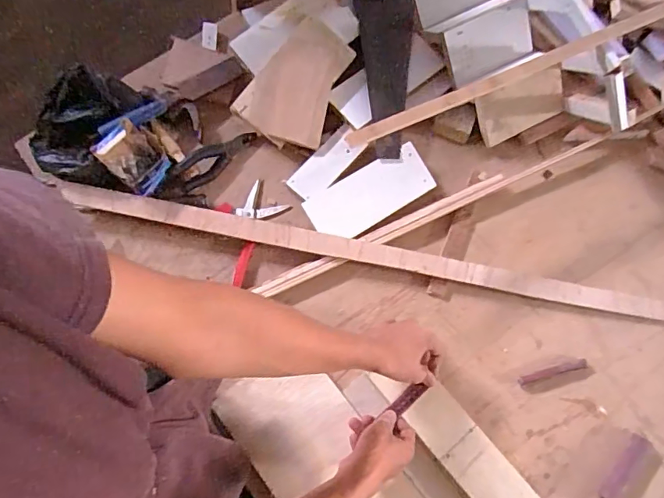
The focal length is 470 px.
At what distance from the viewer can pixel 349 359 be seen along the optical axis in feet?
1.582

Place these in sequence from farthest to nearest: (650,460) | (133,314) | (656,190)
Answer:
(656,190)
(650,460)
(133,314)

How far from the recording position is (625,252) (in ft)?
2.256

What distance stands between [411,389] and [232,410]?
242 mm

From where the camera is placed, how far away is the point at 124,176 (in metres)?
0.671

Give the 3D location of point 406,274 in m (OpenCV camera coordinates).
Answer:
(0.110, 0.038, 0.692)

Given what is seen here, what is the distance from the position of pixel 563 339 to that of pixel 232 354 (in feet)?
1.634

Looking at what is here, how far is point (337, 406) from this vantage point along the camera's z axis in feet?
2.104

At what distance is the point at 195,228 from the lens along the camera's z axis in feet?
2.277

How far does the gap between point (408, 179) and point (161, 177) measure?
0.372 meters

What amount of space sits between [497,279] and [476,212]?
0.111 meters

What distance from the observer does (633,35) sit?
2.410 feet

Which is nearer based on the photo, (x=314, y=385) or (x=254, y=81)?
(x=314, y=385)

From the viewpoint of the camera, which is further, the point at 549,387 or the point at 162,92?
the point at 162,92

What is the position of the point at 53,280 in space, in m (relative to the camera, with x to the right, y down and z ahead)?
(-0.150, 0.017, 0.260)

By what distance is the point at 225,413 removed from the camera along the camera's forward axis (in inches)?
25.04

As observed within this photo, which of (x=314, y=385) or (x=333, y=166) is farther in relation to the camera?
(x=333, y=166)

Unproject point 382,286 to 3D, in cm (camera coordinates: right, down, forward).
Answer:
(7.6, 5.6, 69.3)

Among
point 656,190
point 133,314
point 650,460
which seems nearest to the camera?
point 133,314

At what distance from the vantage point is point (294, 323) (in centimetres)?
42.6

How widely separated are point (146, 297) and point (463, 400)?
1.617 feet

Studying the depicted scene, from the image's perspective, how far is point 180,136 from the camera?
2.434 feet
